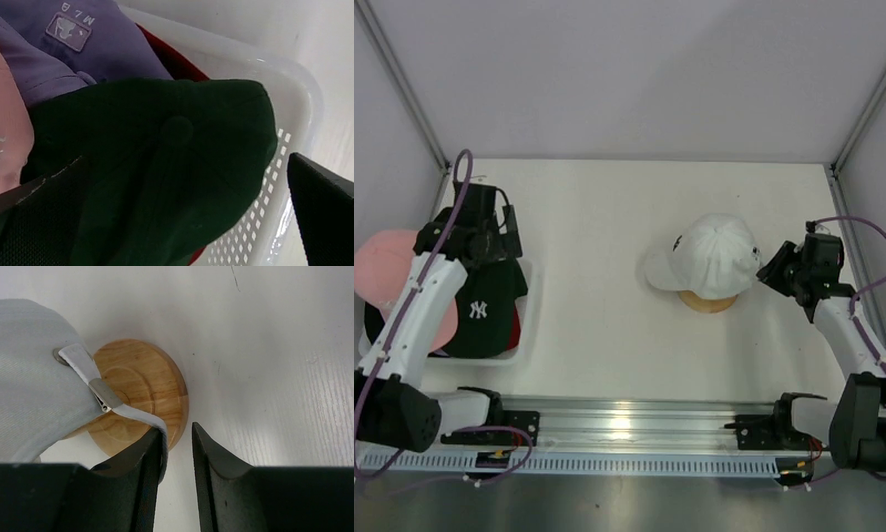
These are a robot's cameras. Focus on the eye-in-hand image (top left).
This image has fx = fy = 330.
What's the lateral misalignment of the dark cap located at (172, 170) relative to the jaws? Report lengths in centimeters. Answer in JSON. Use signs: + is right. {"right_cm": -0.7}
What's the lateral misalignment of the white basket located at (291, 96) relative to the jaws? Report lengths in centimeters. Answer in JSON. Use signs: + is right. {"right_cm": 7.4}
Tell me the along-axis distance from the gripper's tips to the white basket located at (291, 96). Report lengths in centimeters. Answer in JSON. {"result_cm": 8.4}
Along the approach vector, what's the offset from the TCP to the dark cap located at (172, 170)? Report lengths in centimeters. Answer in JSON. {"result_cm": 0.6}
